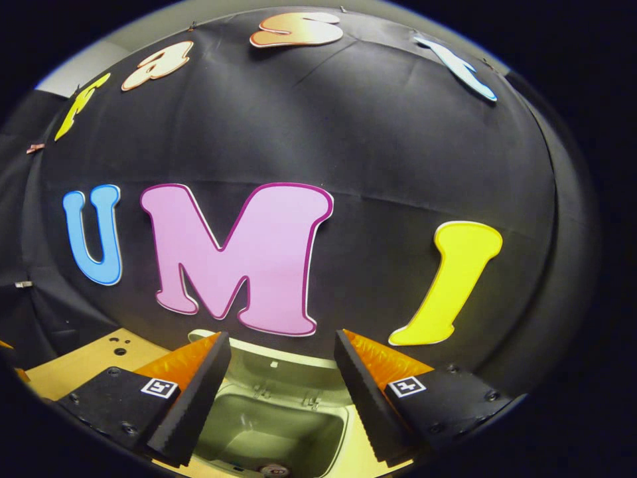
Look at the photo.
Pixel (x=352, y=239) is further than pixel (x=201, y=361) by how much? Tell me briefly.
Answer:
Pixel (x=352, y=239) sits 221 mm further back.
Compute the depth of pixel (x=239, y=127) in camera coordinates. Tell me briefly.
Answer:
The camera is 270 mm from pixel (x=239, y=127).
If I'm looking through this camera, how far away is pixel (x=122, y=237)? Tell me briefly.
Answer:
Around 315 mm.
